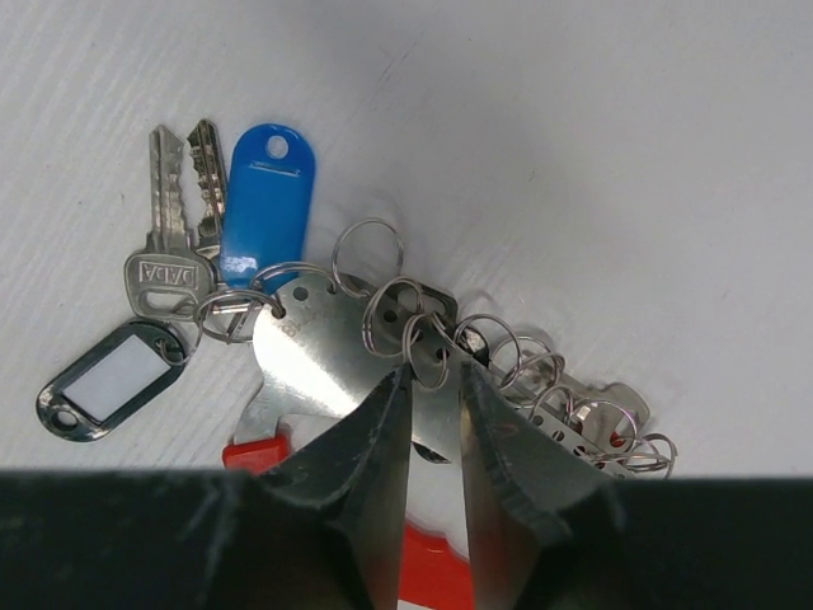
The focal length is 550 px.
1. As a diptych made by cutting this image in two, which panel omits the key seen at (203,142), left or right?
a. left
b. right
b. right
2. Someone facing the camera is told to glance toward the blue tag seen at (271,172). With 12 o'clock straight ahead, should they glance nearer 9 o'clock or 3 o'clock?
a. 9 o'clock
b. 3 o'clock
b. 3 o'clock
